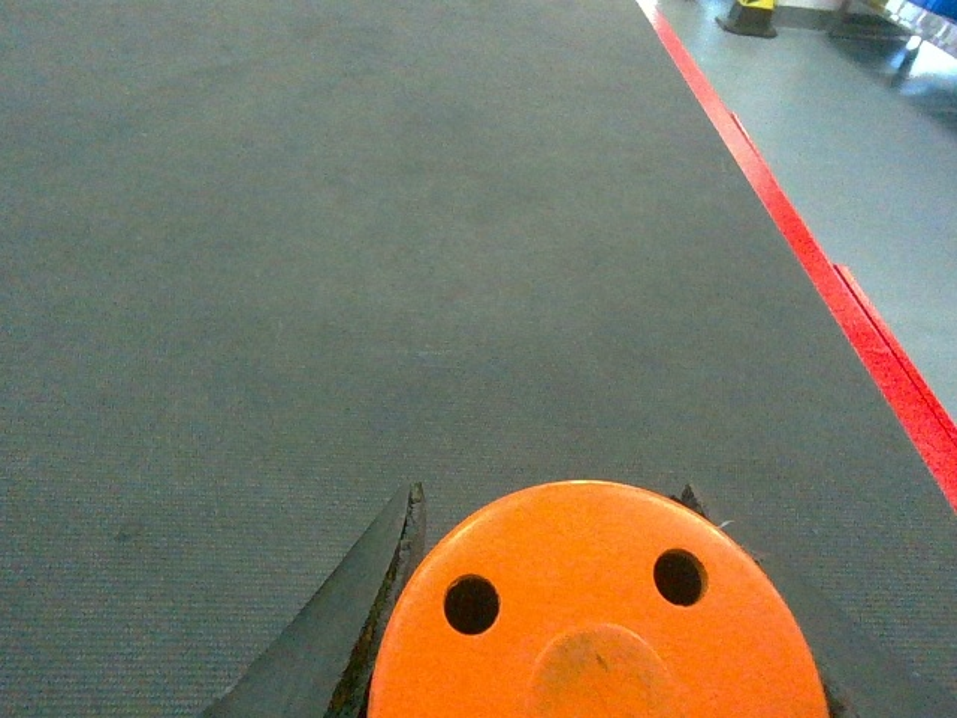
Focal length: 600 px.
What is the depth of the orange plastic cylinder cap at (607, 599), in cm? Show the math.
Physical span ≈ 4.4 cm
Edge pixels: (399, 599), (782, 599)
Span in the image = 782 − 399 = 383 px
Distance from the camera = focal length × physical span ÷ span in the image = 600 × 4.4 ÷ 383 = 6.9 cm
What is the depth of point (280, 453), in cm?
28.3
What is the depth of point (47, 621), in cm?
22.6
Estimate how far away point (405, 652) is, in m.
0.06
